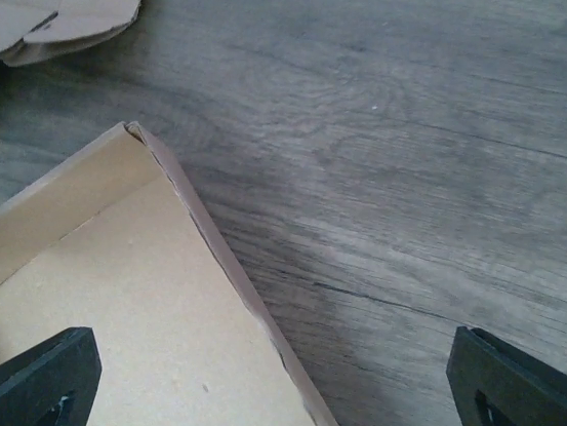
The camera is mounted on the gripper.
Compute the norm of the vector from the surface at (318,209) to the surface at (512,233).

11.2cm.

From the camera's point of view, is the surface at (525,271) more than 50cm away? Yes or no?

No.

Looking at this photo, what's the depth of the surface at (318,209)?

24.9cm.

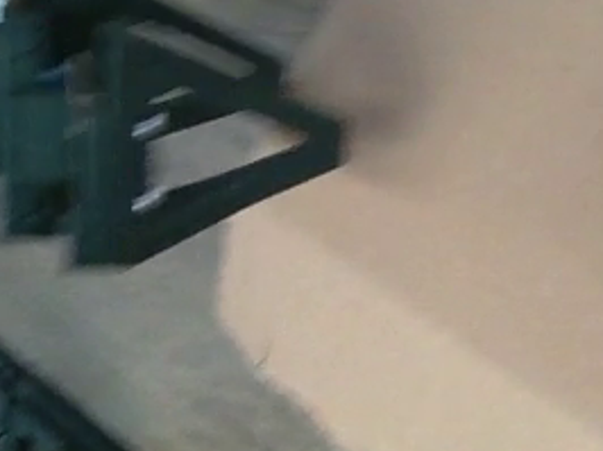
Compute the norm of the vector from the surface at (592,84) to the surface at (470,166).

4.5cm.

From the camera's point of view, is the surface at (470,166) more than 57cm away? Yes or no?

No.

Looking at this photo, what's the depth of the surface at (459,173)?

27.9cm.

